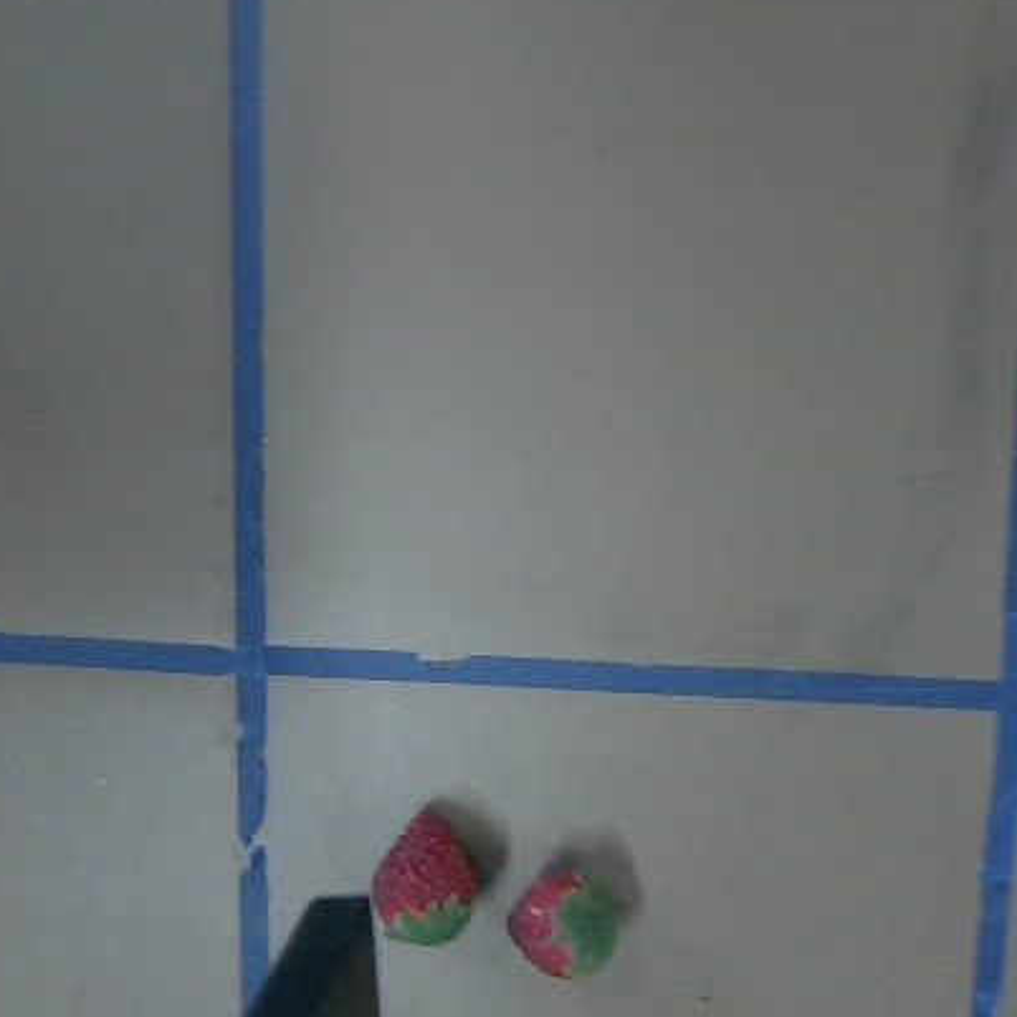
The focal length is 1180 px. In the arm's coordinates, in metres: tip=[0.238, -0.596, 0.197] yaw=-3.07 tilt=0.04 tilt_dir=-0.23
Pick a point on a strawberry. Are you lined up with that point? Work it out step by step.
Strawberry: pixel (426, 876)
Where the gripper would land: (710, 615)
Error right in the picture ≈ -0.089 m
Error up in the picture ≈ -0.075 m
Picture right, in the arm's axes = (cos(yaw), sin(yaw)) = (cos(-3.07), sin(-3.07)) = (-0.997, -0.072)
Picture up, in the arm's axes = (-sin(yaw), cos(yaw)) = (0.072, -0.997)
Move = error right × picture right + error up × picture up = -0.089 × (-0.997, -0.072) + (-0.075) × (0.072, -0.997) = (0.083, 0.081) m
Goal = tip + move = (0.238, -0.596) + (0.083, 0.081) = (0.321, -0.515) m
Length of the move = √(0.083² + 0.081²) = 0.116 m
Lined up (within 0.02 m)? 0.116 ≥ 0.02, so no
